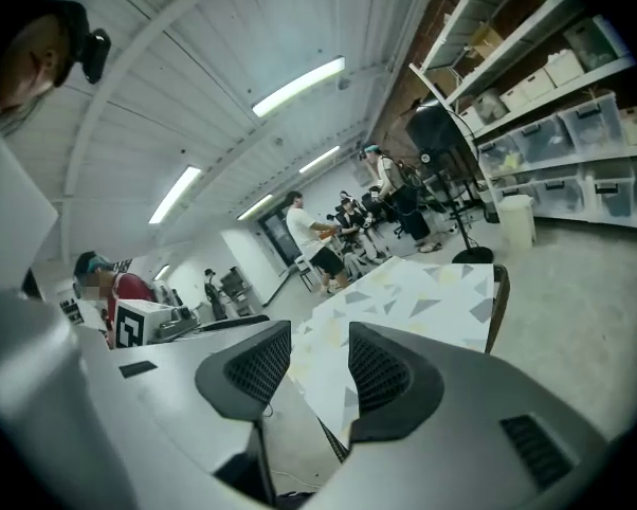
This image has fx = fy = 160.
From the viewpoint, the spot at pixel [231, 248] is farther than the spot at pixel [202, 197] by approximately 111 centimetres.
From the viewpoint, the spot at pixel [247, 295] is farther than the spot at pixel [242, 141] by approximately 190 centimetres.
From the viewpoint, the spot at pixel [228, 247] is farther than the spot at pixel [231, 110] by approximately 242 centimetres.
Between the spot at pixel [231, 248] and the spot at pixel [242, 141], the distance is 273 centimetres.
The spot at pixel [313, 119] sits 259 centimetres from the camera.
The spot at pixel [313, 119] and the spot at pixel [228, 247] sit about 365 centimetres from each other.
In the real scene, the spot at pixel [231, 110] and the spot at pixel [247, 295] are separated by 401 centimetres, point to point.
